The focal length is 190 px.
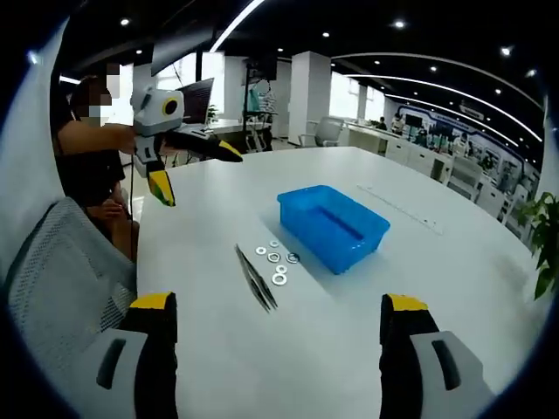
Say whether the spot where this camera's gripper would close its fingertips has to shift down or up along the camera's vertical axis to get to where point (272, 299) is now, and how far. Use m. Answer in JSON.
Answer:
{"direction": "down", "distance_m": 0.042}

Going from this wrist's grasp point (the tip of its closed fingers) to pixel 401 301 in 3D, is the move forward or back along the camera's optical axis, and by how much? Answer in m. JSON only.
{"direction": "back", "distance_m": 0.045}

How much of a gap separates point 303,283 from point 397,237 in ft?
0.734

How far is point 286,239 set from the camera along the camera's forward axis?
301mm

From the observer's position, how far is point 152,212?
0.345 meters

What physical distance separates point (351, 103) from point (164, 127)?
20.376ft

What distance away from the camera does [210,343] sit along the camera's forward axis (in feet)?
0.479

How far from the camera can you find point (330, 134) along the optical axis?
7.986 feet

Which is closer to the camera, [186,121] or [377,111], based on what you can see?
[186,121]

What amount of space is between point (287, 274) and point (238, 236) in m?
0.112

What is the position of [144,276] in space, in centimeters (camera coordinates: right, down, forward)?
(-19.9, 9.3, 20.4)

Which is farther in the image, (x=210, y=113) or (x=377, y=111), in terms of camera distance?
(x=377, y=111)

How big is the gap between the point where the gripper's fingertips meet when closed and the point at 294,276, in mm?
114

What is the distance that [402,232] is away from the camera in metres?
0.326

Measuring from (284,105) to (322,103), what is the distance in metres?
1.081

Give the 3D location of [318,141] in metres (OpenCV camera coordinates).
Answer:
(0.553, -1.044, 2.520)

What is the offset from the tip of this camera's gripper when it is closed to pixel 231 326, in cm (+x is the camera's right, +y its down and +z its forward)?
(-5.8, 6.2, 4.3)

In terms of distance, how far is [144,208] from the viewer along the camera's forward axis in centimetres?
35.8

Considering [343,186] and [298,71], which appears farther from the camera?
[298,71]

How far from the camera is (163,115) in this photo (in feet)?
0.589

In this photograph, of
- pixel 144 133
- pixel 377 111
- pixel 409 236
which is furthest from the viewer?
pixel 377 111

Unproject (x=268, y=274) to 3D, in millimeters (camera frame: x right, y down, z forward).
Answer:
(-16, 83, 238)

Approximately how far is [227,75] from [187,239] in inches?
182.64

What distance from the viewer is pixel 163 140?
21.7 cm

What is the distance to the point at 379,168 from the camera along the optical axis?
2.398ft

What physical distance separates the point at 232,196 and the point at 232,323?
0.303m

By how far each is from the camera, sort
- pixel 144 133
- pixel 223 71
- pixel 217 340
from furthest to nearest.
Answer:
1. pixel 223 71
2. pixel 144 133
3. pixel 217 340
